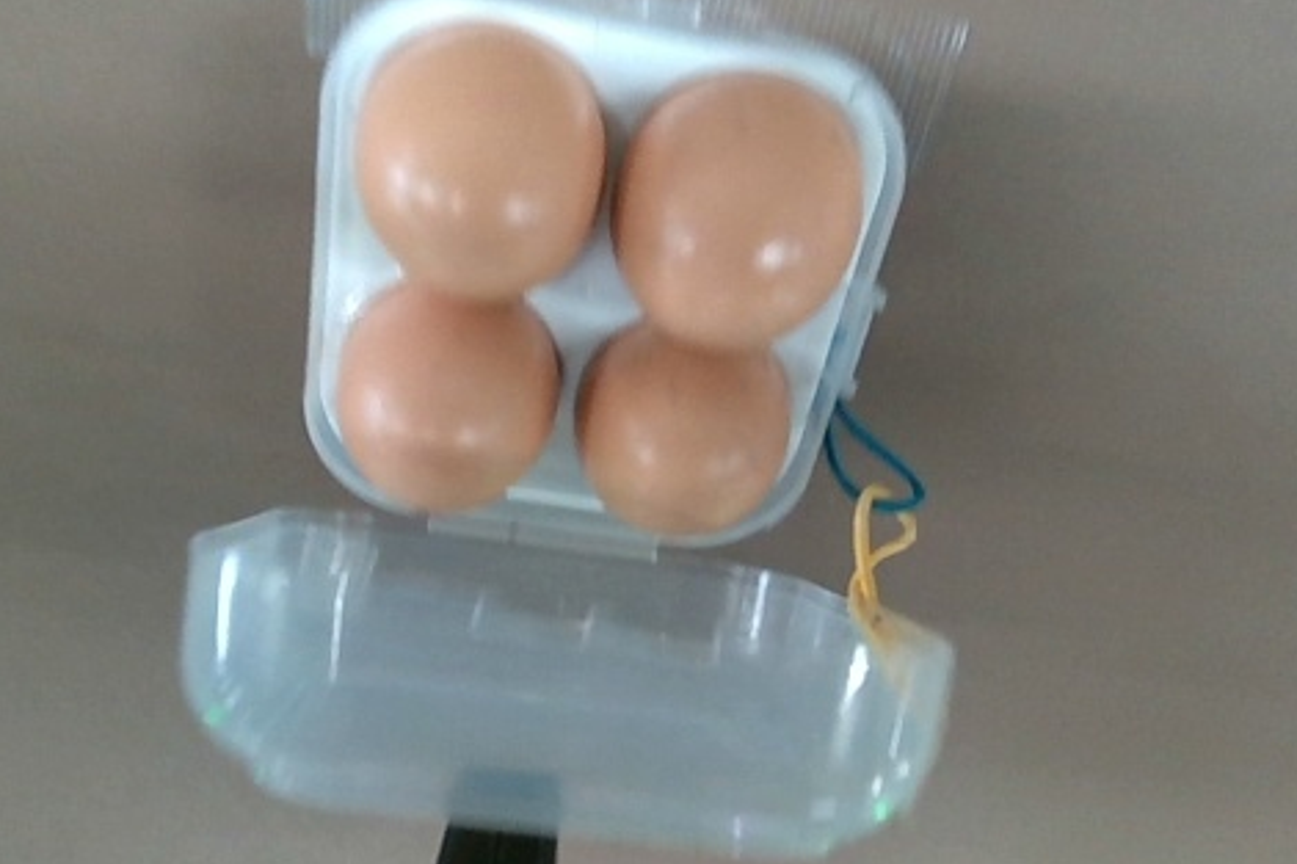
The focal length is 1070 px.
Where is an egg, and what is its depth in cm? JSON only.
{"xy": [738, 213], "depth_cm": 17.7}
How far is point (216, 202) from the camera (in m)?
0.22
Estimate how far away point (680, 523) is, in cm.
20.4
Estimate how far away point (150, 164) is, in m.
0.22
